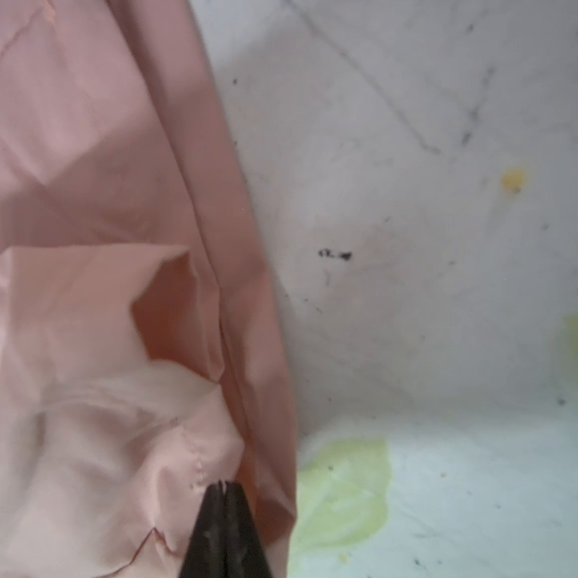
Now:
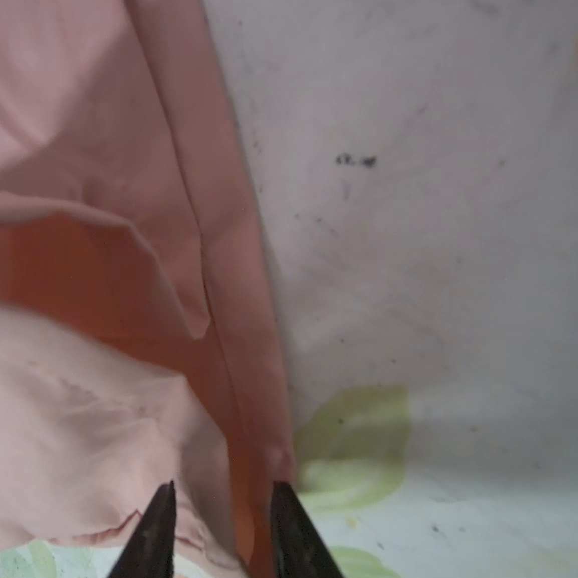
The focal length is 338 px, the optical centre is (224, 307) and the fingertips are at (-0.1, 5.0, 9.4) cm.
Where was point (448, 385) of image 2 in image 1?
[420, 438]
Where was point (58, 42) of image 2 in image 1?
[89, 128]
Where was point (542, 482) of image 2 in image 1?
[503, 520]
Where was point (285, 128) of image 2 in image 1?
[276, 226]
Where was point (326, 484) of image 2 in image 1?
[319, 524]
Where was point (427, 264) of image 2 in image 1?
[397, 338]
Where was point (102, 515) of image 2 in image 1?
[120, 550]
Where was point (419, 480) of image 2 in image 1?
[400, 519]
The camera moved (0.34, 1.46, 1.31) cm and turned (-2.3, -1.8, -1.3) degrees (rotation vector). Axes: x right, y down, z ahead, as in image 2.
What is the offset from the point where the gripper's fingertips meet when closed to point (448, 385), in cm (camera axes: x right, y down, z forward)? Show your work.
Match in image 1: (420, 438)
Lens distortion: small, but non-square pixels can throw off triangulation
Depth by eye: about 8.3 cm
Right of the camera = (x - centre x) * depth / focal length = (448 - 224) * 8.3 / 338 = 5.5 cm
Down from the camera = (y - centre y) * depth / focal length = (385 - 307) * 8.3 / 338 = 1.9 cm
From the fingertips = (right, down, depth) - fingertips = (5.5, 1.9, 8.3) - (-0.1, 5.0, 9.4) = (5.6, -3.1, -1.1) cm
Between the fingers? no
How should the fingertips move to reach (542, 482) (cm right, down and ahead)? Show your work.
Match in image 1: (503, 520)
Lens distortion: small
Corrected for the turn = (503, 520) rotated by (2.3, 1.8, 1.3) degrees = (509, 513)
Disparity in x = 509 - 542 = -33 px
Pixels from centre = 509 - 224 = 285 px
Depth = (focal length * move right - pixels from centre * move ahead) / disparity = (338 * 0.34 - 285 * 1.31) / (-33) = (114.92 - 373.35) / (-33) = -258.43 / (-33) = 7.8 cm
Right of the camera: about 7.4 cm
Down from the camera: about 3.8 cm
From the fingertips = (right, down, depth) - fingertips = (7.4, 3.8, 7.8) - (-0.1, 5.0, 9.4) = (7.5, -1.2, -1.6) cm
Between the fingers? no
